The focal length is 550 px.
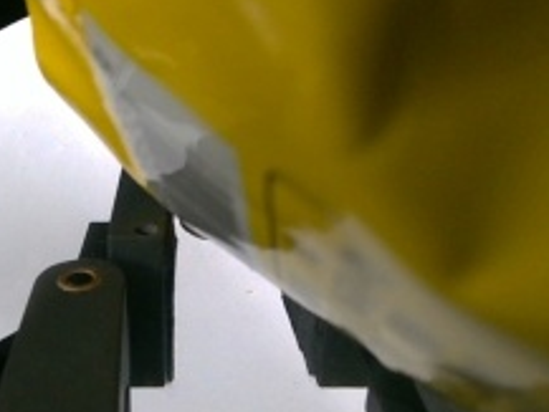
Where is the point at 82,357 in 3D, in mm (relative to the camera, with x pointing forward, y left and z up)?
(63, 23, -18)

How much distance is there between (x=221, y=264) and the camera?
23.6cm

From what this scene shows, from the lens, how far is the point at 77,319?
69 mm

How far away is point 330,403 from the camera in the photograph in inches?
7.79

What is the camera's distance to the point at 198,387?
204mm

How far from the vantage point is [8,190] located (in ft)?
0.89

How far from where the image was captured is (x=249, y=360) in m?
0.21

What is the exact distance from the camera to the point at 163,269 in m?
0.09

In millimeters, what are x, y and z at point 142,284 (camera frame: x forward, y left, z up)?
(85, 21, -12)

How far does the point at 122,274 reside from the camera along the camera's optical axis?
0.08m

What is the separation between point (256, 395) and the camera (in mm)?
201

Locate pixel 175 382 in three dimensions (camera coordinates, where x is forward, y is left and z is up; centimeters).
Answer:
(20.6, 3.7, -6.6)
